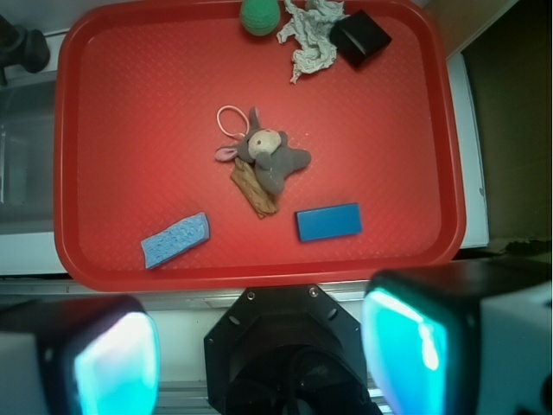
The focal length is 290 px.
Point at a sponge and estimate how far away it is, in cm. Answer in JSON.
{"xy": [175, 241], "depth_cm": 26.9}
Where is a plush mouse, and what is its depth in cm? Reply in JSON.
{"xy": [269, 155], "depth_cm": 26.4}
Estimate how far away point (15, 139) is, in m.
0.303
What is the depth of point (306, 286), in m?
0.267
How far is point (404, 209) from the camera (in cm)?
29.7
